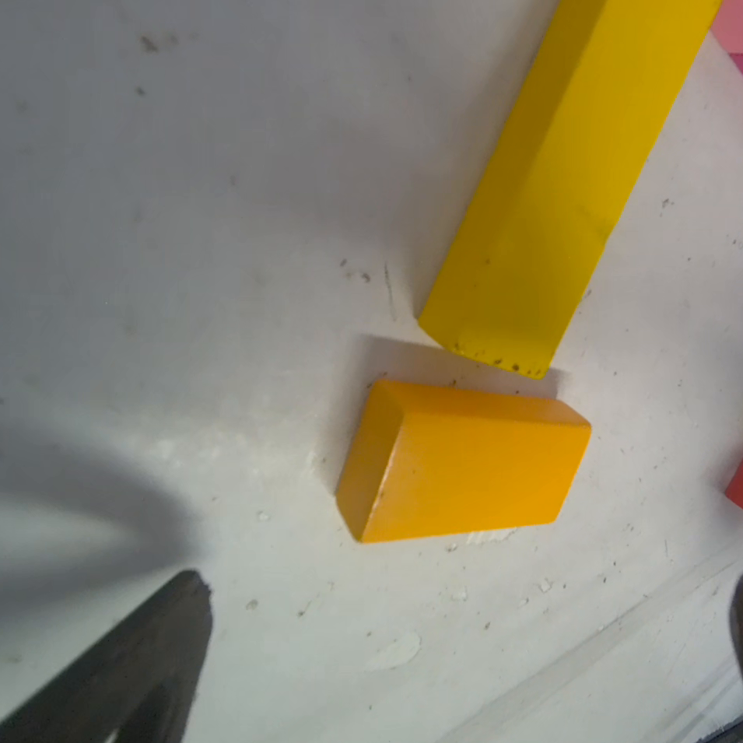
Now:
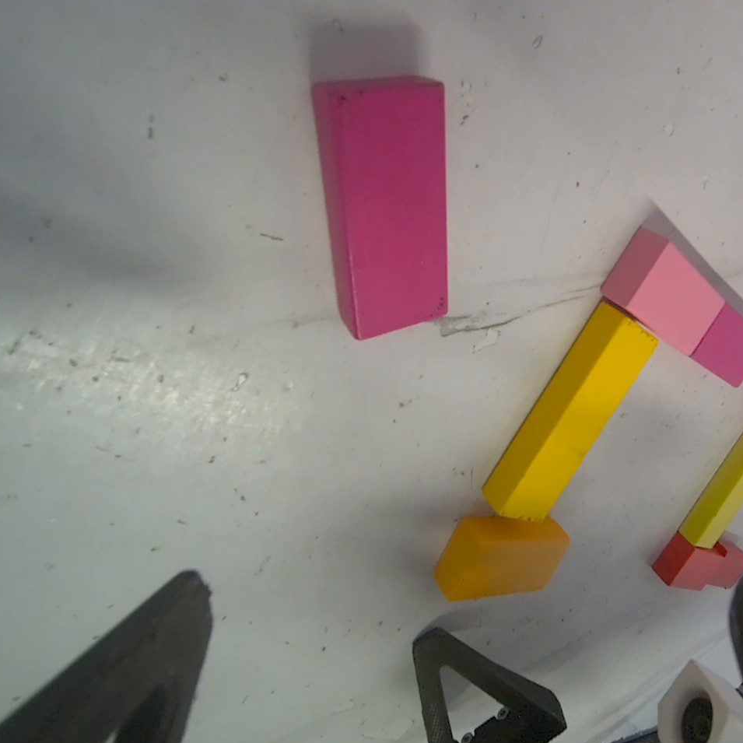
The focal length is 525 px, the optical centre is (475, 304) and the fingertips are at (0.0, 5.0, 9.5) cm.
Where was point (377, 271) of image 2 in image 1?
out of view
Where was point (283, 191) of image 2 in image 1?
out of view
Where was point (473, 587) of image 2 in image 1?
[413, 516]
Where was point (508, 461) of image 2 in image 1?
[467, 236]
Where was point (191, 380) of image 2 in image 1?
out of view
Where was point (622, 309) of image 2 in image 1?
out of view
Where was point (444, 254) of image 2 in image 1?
out of view
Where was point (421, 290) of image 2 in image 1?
out of view
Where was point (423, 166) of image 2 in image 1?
out of view
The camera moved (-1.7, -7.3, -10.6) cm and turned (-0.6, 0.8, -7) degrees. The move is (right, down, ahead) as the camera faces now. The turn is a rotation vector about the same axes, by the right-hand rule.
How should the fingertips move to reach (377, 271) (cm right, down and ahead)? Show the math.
In image 1: out of view, so can't triangulate
Depth ≈ 13.6 cm
Right of the camera = (x − centre x) × depth / focal length = (377 − 475) × 13.6 / 525 = -2.5 cm
Down from the camera = (y − centre y) × depth / focal length = (271 − 304) × 13.6 / 525 = -0.9 cm
Offset = (right, down, depth) − fingertips = (-2.5, -0.9, 13.6) − (0.0, 5.0, 9.5) = (-2.5, -5.9, 4.1) cm
If I closed now, would that point be between the fingertips? no
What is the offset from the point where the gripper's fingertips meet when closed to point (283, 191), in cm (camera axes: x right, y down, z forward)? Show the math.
In image 1: out of view, so can't triangulate
Depth ≈ 13.1 cm
Right of the camera ≈ -4.8 cm
Down from the camera ≈ -2.6 cm
Offset = (right, down, depth) − fingertips = (-4.8, -2.6, 13.1) − (0.0, 5.0, 9.5) = (-4.8, -7.6, 3.6) cm
If I closed now, would that point be between the fingertips? no
